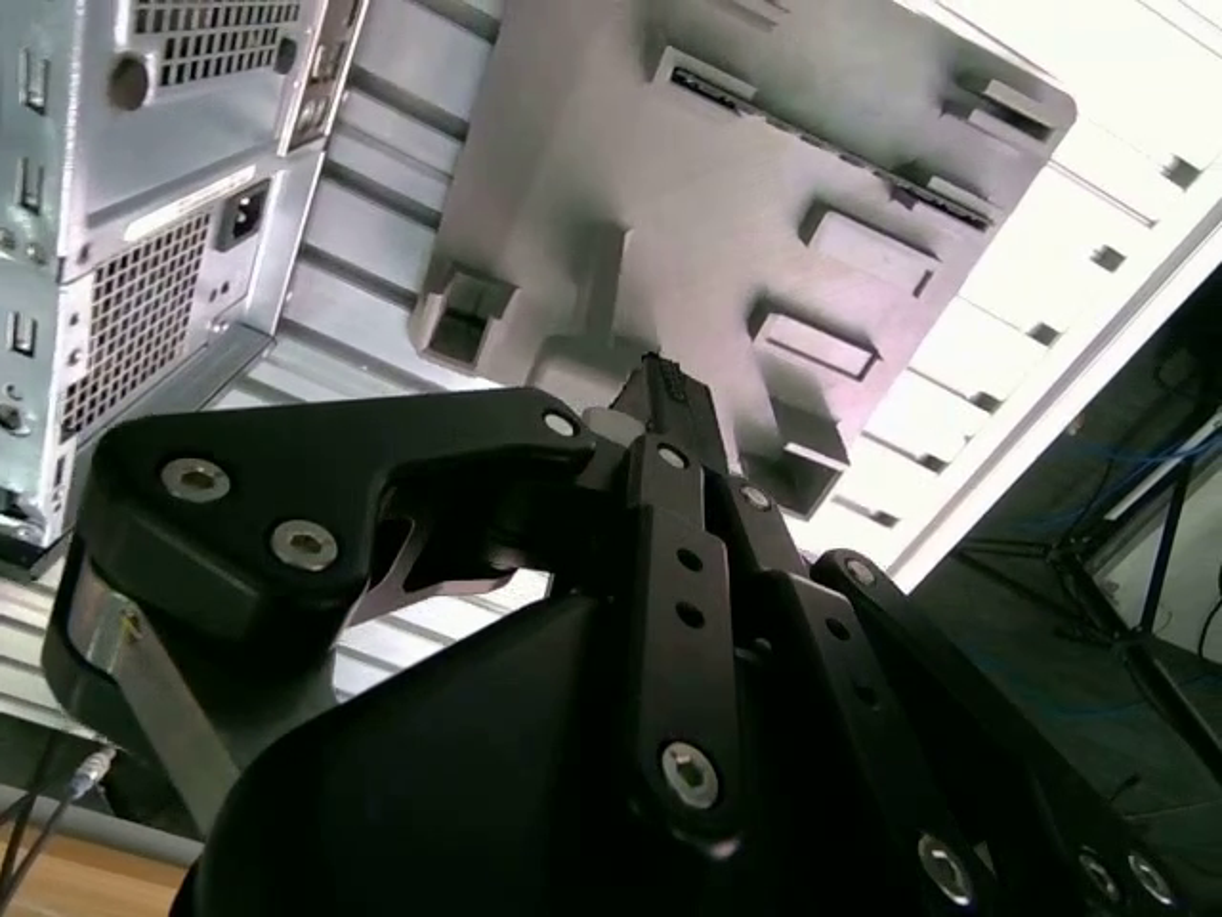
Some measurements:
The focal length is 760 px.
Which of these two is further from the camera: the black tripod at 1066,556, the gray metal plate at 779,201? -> The black tripod.
